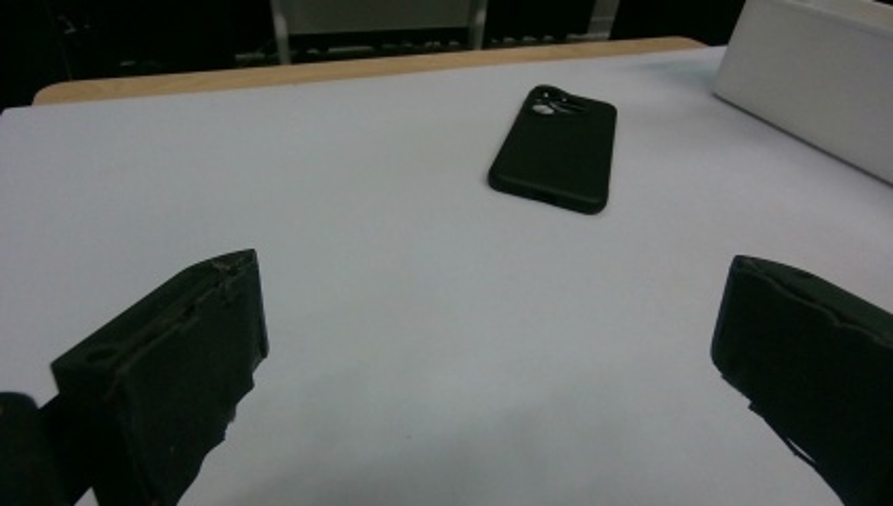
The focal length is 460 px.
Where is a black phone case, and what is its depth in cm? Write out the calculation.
Location: (554, 150)
Endpoints: (507, 134), (609, 160)
Span in the image = sqrt((609 - 507)^2 + (160 - 134)^2) = 105 px
Real span: about 7.4 cm
Depth = focal length * real span / span in the image = 460 * 7.4 / 105 = 32.4 cm
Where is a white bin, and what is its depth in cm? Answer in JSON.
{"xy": [811, 85], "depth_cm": 37.6}
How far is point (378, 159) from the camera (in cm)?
31.2
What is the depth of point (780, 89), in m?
0.397
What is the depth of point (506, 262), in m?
0.247
